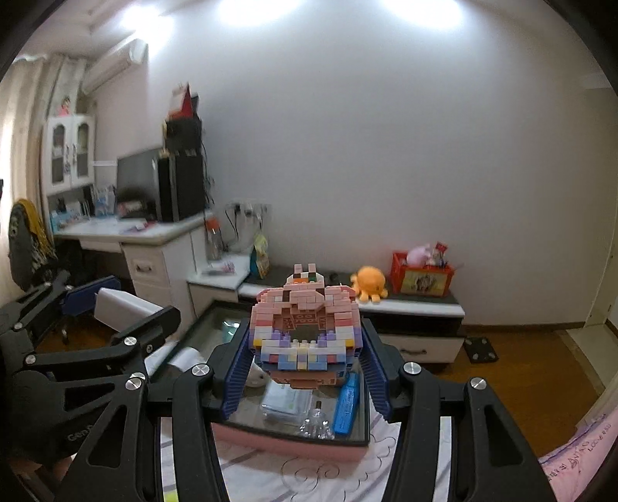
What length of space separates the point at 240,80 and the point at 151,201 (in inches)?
36.68

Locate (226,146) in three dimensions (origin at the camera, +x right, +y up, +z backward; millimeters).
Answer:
(-461, 696, -1236)

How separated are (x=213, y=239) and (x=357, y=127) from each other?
1028mm

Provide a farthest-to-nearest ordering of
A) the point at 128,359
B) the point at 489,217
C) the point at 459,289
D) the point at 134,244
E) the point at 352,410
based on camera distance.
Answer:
the point at 459,289, the point at 489,217, the point at 134,244, the point at 352,410, the point at 128,359

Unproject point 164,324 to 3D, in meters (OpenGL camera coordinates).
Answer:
(-0.082, -0.035, -0.119)

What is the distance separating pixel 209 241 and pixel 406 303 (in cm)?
113.8

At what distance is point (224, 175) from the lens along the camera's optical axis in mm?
1304

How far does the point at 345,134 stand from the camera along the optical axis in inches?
43.99

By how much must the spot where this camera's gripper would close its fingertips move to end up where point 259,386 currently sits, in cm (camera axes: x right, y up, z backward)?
(-6.3, -13.4, -17.0)

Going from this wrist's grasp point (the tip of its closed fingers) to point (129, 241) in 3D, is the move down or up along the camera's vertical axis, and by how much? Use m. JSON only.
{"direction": "up", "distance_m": 0.148}

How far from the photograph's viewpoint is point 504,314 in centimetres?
132.7

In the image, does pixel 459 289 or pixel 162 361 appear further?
pixel 459 289

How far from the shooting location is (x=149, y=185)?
1216 mm

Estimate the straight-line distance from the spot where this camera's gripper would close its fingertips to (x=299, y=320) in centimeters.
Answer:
3.0

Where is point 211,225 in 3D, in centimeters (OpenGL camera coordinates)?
(-53.8, 22.6, -129.4)

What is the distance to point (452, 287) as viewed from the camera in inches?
52.35

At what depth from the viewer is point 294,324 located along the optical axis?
0.103 m

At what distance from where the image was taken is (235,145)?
4.020ft

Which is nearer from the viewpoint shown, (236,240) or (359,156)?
(359,156)

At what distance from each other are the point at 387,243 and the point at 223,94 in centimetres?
134.0

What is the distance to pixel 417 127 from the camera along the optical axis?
1.030 metres

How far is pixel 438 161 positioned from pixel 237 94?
1215 millimetres

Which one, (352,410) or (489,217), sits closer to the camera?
(352,410)

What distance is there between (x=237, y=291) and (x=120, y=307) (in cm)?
105.5

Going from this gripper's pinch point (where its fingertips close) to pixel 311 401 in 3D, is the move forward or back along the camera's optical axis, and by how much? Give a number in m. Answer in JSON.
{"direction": "forward", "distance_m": 0.131}

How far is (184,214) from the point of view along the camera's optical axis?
114.0cm

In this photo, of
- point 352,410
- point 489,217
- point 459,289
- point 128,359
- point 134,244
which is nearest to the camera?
point 128,359
